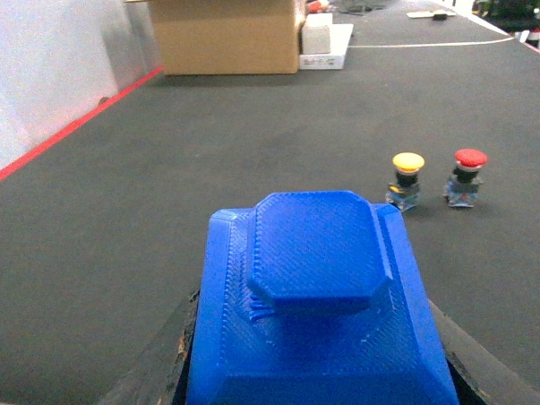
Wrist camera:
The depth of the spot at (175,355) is 0.066 m.
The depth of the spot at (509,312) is 0.377 m.
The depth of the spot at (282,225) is 0.071 m.
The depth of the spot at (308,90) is 1.017 m.
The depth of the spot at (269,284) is 0.060 m.
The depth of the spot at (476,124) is 0.764 m.
